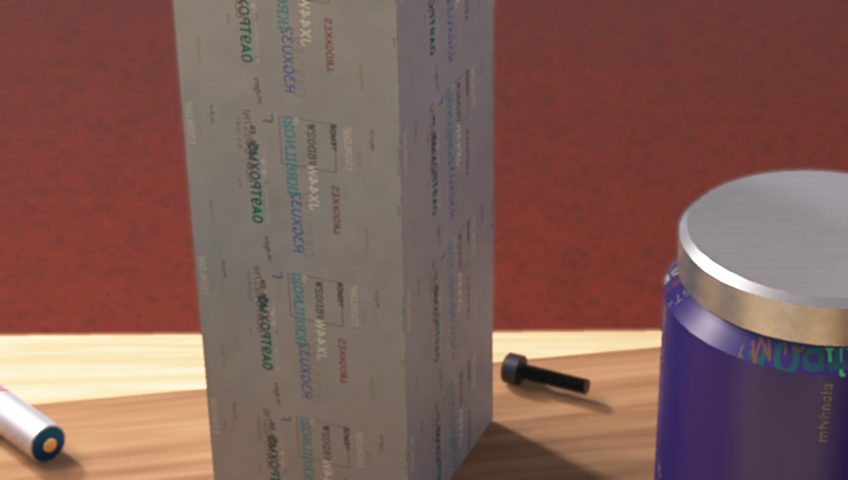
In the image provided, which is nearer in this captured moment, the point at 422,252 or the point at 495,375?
the point at 422,252

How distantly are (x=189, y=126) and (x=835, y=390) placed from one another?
0.20 m

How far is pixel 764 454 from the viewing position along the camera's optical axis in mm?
482

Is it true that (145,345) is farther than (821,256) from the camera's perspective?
Yes

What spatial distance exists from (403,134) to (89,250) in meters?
2.14

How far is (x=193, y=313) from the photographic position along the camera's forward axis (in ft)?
8.01

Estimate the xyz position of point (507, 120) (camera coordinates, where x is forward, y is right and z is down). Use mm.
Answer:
(2985, 137, -197)

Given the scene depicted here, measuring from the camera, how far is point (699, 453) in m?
0.50

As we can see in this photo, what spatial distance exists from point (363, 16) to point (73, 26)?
2985 millimetres

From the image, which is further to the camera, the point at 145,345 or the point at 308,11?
the point at 145,345

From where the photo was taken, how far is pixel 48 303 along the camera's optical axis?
2.47 m

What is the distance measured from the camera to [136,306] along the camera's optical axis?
2.46 meters

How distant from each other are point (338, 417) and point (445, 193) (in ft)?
0.26

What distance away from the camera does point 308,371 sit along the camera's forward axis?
22.27 inches

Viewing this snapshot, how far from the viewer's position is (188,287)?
250.6cm

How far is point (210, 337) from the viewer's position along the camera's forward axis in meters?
0.58

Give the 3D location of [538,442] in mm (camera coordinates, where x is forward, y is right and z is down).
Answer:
(627, 40, 70)

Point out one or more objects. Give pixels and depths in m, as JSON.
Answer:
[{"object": "bolt", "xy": [523, 370], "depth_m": 0.654}]
